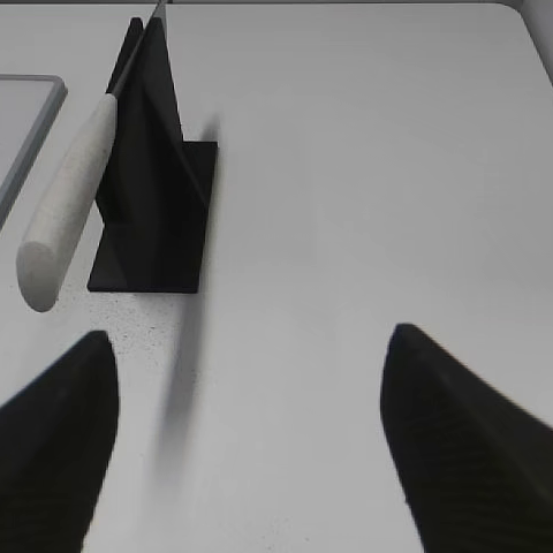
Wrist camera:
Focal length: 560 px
**Is the handle seen at column 68, row 194 inside 10 centimeters of the manipulator's finger tips?
A: Yes B: No**
B

**How far apart sideways are the gripper tips and the stand seen at column 156, row 202, and in what direction?
A: 6.2 centimeters to the left B: 6.2 centimeters to the right**
A

